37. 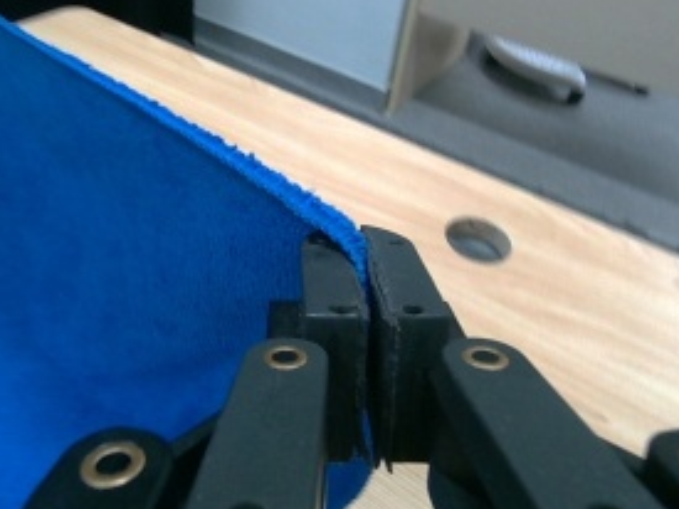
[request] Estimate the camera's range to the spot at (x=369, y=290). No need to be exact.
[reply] The camera sees the spot at (x=369, y=290) at a depth of 9 cm.
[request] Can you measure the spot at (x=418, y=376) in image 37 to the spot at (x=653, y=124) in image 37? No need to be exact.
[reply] The spot at (x=653, y=124) in image 37 lies at a distance from the spot at (x=418, y=376) in image 37 of about 204 cm.
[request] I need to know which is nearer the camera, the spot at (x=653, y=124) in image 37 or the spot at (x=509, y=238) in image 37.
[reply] The spot at (x=653, y=124) in image 37 and the spot at (x=509, y=238) in image 37 differ in depth, and the closer of them is the spot at (x=509, y=238) in image 37.
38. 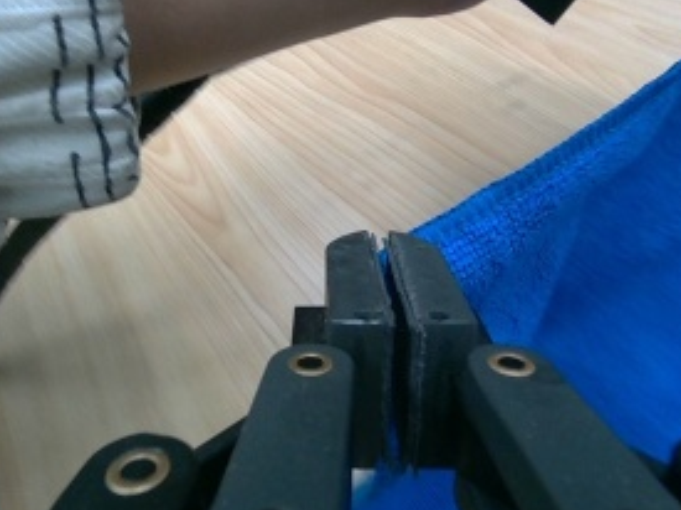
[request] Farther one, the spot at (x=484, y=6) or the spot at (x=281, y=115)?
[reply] In terms of distance to the camera, between the spot at (x=484, y=6) and the spot at (x=281, y=115) the larger belongs to the spot at (x=484, y=6).
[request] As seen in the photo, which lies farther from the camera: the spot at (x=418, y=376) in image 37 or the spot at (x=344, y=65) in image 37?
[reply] Comparing the spot at (x=418, y=376) in image 37 with the spot at (x=344, y=65) in image 37, the object at greater depth is the spot at (x=344, y=65) in image 37.
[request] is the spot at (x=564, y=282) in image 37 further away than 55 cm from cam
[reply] no
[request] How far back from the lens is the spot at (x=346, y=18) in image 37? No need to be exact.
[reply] The spot at (x=346, y=18) in image 37 sits 155 cm from the camera.
